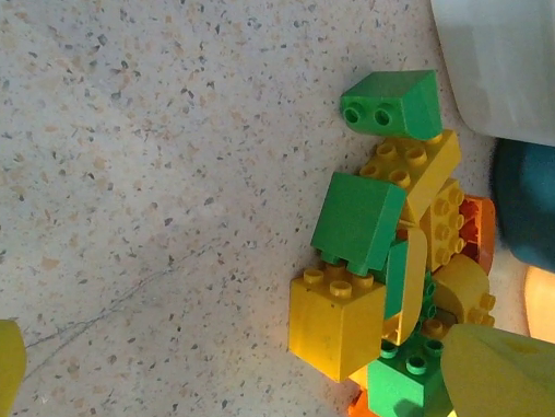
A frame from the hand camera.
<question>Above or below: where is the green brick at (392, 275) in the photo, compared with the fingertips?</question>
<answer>In the photo, the green brick at (392, 275) is above the fingertips.</answer>
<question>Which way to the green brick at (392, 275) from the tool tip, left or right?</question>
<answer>Right for the green brick at (392, 275).</answer>
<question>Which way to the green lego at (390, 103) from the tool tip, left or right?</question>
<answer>Right for the green lego at (390, 103).</answer>
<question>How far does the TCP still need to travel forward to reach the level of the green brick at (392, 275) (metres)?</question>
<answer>Around 0.092 m forward.</answer>
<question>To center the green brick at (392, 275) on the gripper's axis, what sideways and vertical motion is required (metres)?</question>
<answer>Shift 0.075 m right and 0.054 m down.</answer>
